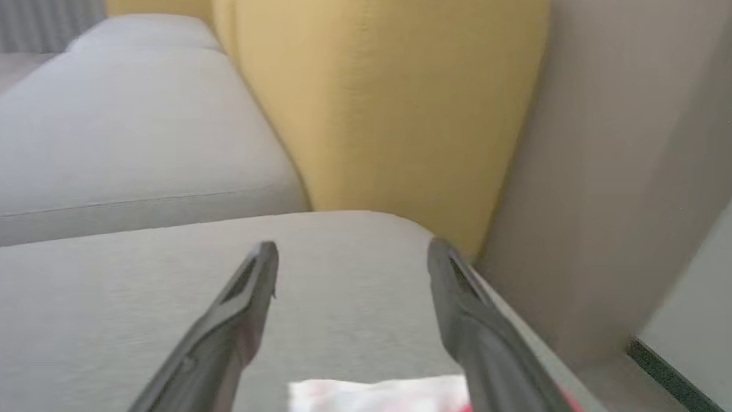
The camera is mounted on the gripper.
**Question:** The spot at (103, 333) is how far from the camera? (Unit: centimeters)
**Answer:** 23.5 cm

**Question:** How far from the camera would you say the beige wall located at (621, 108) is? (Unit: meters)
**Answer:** 0.524 m

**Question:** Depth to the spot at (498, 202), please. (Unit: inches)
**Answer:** 28.5 in

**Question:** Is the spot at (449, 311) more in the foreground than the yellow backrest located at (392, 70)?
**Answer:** Yes

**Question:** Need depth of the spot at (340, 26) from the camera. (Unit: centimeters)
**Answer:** 45.1 cm

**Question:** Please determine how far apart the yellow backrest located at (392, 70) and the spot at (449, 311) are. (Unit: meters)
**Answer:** 0.424 m

